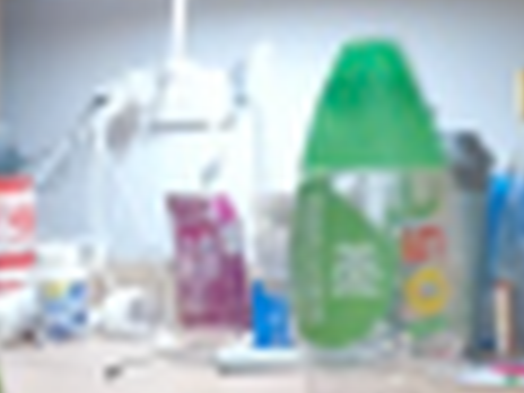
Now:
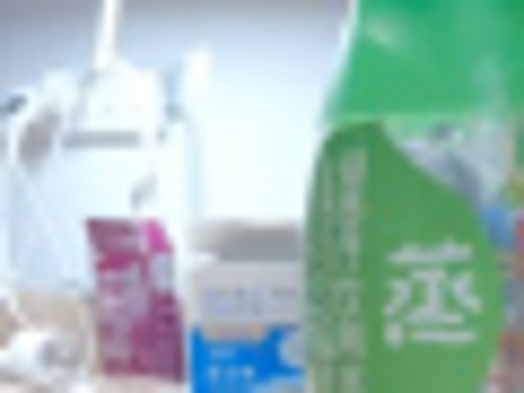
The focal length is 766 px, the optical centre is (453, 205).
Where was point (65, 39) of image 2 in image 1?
[143, 41]
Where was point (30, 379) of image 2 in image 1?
[119, 331]
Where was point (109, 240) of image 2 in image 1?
[185, 213]
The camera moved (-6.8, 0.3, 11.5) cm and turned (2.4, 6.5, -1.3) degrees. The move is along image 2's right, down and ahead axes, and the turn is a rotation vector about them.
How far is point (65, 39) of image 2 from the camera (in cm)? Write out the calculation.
Match in image 1: (143, 41)
Lens distortion: too large to triangulate
Depth ≈ 78.6 cm
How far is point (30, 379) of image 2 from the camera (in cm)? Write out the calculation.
Match in image 1: (119, 331)
Lens distortion: too large to triangulate
Depth ≈ 62.2 cm
